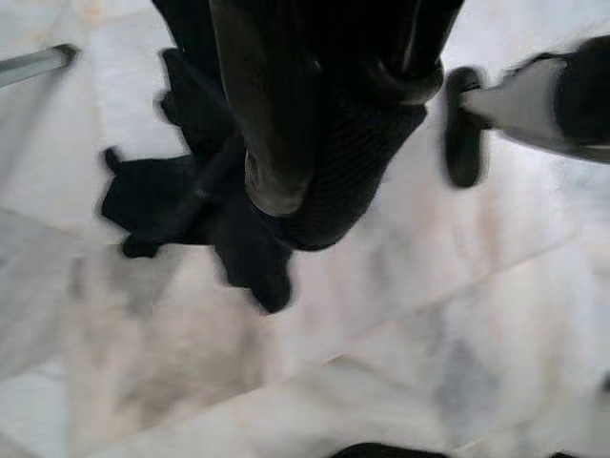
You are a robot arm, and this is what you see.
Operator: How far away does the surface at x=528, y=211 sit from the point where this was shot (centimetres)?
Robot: 63.3
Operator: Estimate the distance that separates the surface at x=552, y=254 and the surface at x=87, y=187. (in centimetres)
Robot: 76.3
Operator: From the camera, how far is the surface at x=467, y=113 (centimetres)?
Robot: 57.2
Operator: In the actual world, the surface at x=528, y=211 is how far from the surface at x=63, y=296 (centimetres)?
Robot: 76.5
